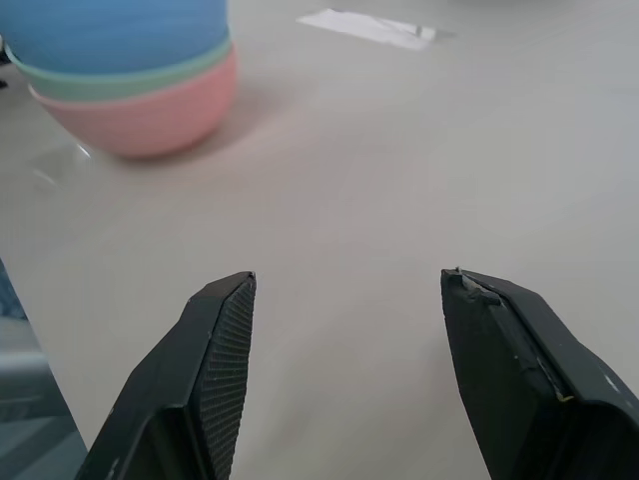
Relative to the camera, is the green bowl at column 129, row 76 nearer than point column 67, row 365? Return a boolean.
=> False
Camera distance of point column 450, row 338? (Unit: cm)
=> 9.4 cm.
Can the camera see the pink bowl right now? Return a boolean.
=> True
